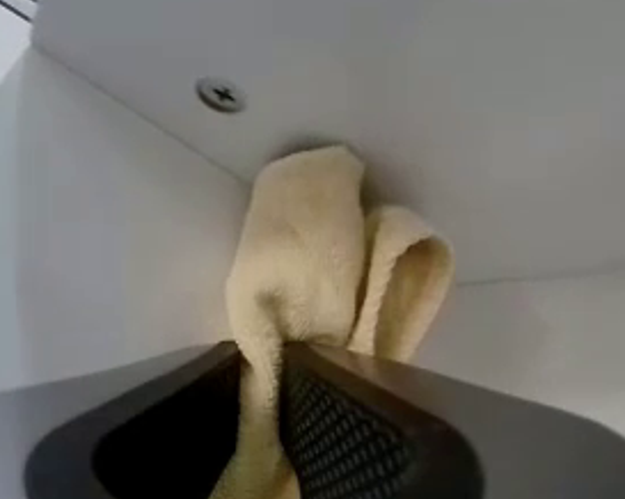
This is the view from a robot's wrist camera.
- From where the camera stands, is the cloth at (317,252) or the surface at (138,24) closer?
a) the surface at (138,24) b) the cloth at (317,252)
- a
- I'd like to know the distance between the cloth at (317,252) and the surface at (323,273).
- 7 mm.
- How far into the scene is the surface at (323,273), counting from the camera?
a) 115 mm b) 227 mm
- a
